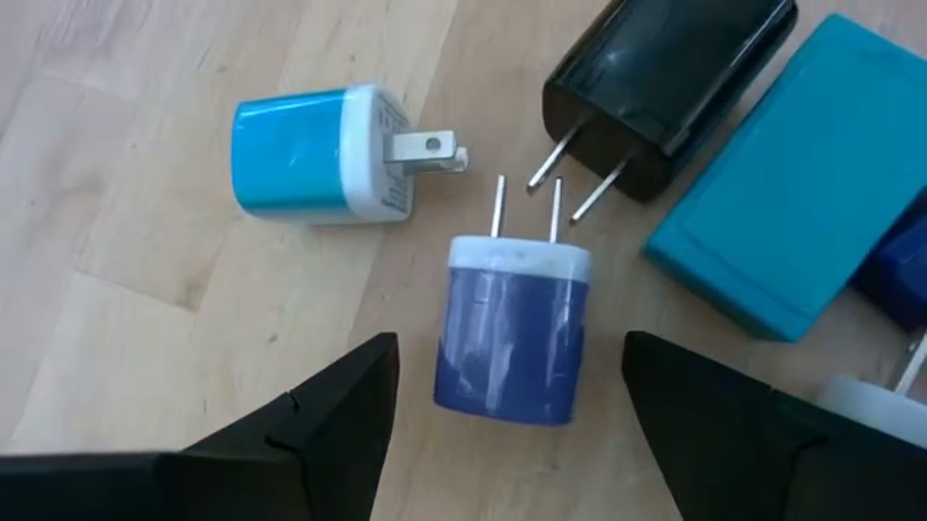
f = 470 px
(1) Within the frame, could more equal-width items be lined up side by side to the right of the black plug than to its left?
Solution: no
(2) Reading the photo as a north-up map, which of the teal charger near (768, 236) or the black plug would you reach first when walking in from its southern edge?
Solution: the teal charger
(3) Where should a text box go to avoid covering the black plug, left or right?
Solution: left
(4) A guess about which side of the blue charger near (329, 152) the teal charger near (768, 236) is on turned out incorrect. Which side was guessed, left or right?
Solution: left
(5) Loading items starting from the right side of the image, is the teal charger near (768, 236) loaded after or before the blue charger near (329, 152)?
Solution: before
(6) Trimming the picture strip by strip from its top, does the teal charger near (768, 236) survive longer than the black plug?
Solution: yes
